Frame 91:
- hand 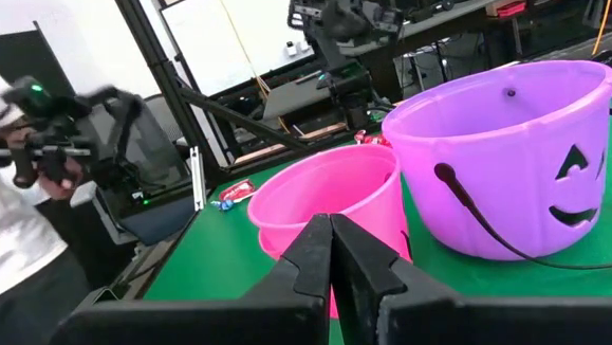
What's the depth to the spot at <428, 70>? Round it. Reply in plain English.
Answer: The depth is 272 centimeters.
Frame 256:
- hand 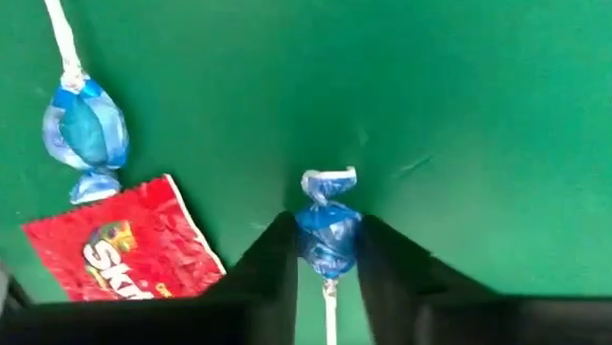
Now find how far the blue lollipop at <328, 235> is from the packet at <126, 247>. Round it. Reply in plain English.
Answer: It's about 7 centimeters.
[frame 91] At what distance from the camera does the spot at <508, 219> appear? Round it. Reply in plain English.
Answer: 26 centimeters or so.
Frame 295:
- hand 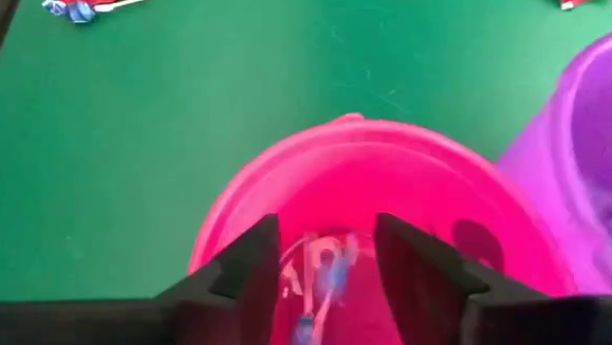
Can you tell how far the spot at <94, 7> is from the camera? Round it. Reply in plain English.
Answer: That's 33 centimeters.
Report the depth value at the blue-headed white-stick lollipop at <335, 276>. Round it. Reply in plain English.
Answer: 23 centimeters, roughly.
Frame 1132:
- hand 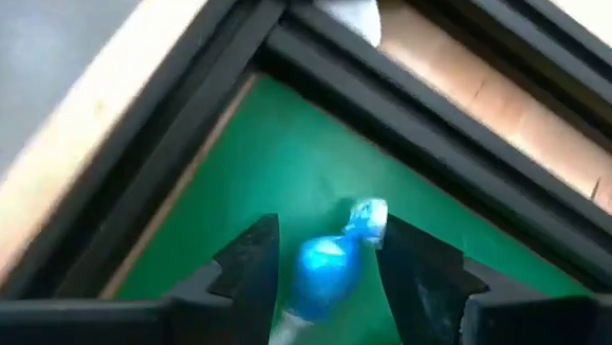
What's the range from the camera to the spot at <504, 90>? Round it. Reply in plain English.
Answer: It's roughly 13 centimeters from the lens.
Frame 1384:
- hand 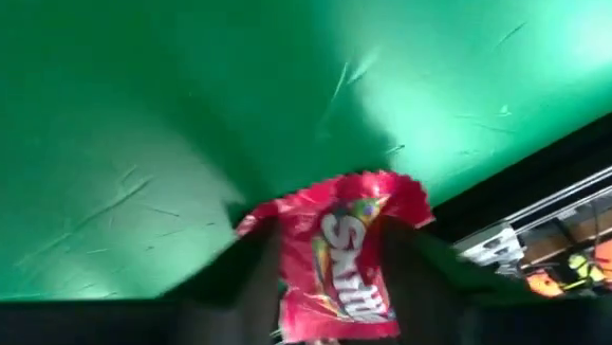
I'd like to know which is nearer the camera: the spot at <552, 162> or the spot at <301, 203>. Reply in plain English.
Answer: The spot at <301, 203> is closer.
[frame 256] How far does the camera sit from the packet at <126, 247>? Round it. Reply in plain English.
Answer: About 12 centimeters.
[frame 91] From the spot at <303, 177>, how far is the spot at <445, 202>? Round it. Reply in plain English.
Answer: Approximately 15 centimeters.
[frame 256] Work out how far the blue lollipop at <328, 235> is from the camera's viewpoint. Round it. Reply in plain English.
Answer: 9 centimeters from the camera.
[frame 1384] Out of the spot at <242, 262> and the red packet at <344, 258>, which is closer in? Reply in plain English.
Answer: The spot at <242, 262> is closest.
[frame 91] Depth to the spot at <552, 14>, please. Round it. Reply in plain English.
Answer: Around 212 centimeters.
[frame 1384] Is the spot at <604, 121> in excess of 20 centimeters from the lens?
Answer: no
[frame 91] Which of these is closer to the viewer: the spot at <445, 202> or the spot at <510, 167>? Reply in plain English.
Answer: The spot at <510, 167>.
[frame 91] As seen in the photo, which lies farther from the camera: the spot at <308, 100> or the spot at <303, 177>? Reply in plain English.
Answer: Probably the spot at <308, 100>.
